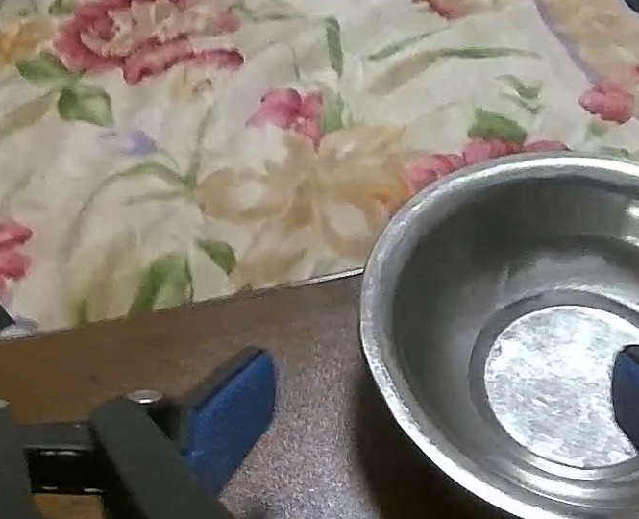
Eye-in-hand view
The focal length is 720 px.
Locate the steel bowl with one point.
(x=567, y=295)

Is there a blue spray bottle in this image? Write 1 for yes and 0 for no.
0

Can you tell if the dark wooden table at pixel (x=300, y=324) is more than 10 centimetres away from the camera? Write 1 for yes and 0 for no.
1

From the camera's viewpoint, is pixel (x=502, y=6) closer in than the floral cover at pixel (x=213, y=86)? Write 1 for yes and 0 for no.
0

